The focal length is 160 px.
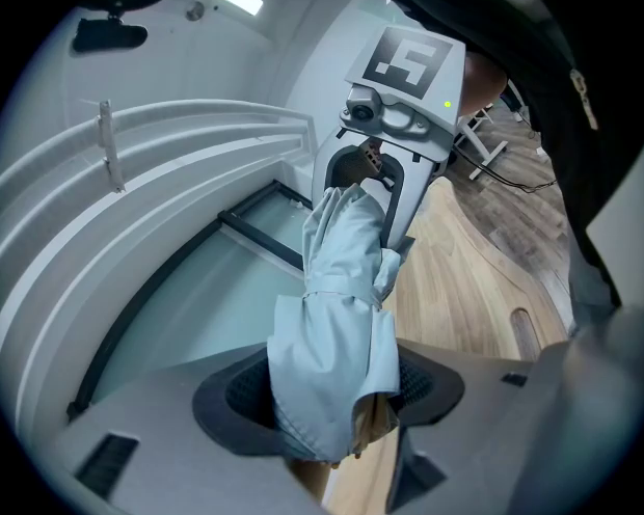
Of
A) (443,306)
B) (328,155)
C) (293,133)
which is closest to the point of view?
(328,155)

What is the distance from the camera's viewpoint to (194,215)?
0.839 metres

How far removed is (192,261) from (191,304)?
31.4 cm

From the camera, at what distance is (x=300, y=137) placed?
212.5 cm

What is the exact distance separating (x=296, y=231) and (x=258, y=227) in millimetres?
389

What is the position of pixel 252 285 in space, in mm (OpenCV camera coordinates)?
(-488, 195, 1050)

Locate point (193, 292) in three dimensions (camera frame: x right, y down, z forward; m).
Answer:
(-0.801, 0.218, 0.814)

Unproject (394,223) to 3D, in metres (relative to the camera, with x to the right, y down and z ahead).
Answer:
(0.060, -0.028, 0.122)

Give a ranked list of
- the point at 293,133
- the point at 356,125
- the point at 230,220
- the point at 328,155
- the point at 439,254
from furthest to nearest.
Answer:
the point at 293,133, the point at 230,220, the point at 439,254, the point at 328,155, the point at 356,125

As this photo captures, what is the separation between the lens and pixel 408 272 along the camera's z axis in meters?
0.467

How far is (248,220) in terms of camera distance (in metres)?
1.319

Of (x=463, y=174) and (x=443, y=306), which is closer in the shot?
(x=443, y=306)

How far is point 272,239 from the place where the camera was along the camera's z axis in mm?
1243

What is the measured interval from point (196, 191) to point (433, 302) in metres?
1.321

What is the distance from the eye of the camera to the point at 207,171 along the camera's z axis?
0.936 metres

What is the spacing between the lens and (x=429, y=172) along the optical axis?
4.33 inches

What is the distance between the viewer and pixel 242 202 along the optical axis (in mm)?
1321

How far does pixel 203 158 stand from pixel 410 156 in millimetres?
1328

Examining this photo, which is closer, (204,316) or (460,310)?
(460,310)

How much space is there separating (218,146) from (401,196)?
4.814ft

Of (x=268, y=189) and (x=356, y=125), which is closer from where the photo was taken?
(x=356, y=125)

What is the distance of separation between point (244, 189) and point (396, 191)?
1502 mm

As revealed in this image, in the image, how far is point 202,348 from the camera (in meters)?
0.666
